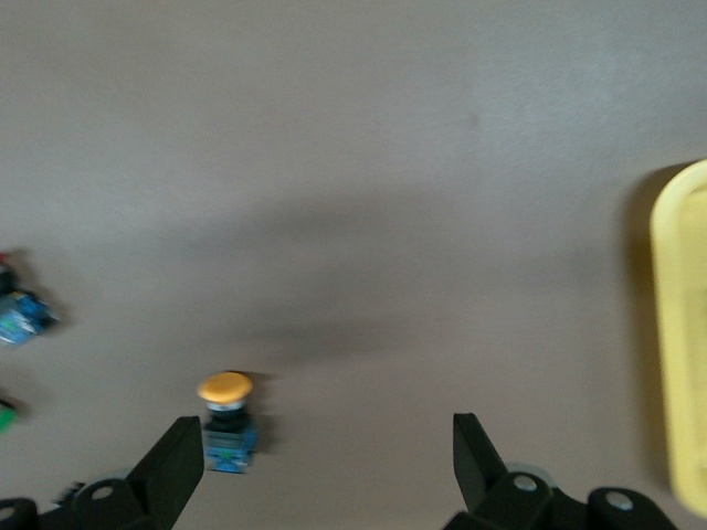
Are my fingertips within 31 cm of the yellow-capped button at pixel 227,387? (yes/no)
Yes
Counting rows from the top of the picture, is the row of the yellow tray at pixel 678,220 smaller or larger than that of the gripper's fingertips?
Smaller
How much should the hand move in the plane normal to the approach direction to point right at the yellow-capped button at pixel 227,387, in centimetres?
Left by 9.2 cm, then down by 5.9 cm
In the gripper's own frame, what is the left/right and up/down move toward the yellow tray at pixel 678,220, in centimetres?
Right by 23.6 cm, then up by 7.6 cm
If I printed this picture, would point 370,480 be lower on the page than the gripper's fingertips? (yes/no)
Yes
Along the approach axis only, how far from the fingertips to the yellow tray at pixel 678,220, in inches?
5.4 in
